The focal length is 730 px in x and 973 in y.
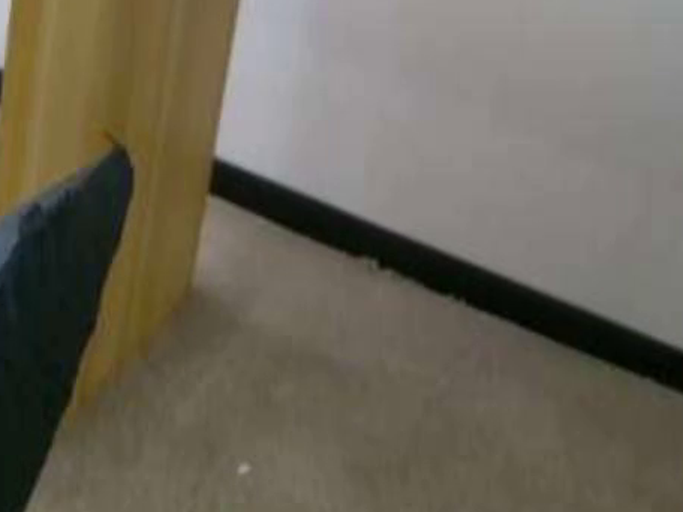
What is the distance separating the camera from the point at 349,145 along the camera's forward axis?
1112 mm

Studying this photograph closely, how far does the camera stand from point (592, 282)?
1080mm

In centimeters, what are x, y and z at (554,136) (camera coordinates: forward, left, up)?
(105.0, -31.3, 13.1)

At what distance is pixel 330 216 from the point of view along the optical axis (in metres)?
1.13

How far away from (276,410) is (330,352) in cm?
13.6

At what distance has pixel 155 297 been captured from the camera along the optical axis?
811 mm

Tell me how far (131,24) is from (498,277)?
66.7cm

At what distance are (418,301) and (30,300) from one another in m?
0.99

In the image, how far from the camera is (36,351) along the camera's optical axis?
9.5 centimetres

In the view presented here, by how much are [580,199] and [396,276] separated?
0.29m

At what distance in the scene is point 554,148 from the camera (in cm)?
105.3

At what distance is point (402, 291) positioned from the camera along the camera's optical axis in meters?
1.09

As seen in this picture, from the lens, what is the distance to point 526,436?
86.6 centimetres

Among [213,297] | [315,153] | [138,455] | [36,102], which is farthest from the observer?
[315,153]

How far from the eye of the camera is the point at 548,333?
109.7 cm

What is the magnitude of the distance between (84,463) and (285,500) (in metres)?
0.17

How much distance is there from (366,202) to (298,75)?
17.9 centimetres

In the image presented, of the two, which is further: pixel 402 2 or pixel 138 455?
pixel 402 2

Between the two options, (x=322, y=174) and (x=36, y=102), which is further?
(x=322, y=174)

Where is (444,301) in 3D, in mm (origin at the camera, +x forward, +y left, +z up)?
(1099, -154, -50)

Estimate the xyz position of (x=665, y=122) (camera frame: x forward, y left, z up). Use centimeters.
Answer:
(101.5, -46.3, 14.4)

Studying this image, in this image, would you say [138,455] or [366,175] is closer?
[138,455]

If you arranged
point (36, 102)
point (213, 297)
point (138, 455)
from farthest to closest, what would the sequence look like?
point (213, 297) → point (138, 455) → point (36, 102)
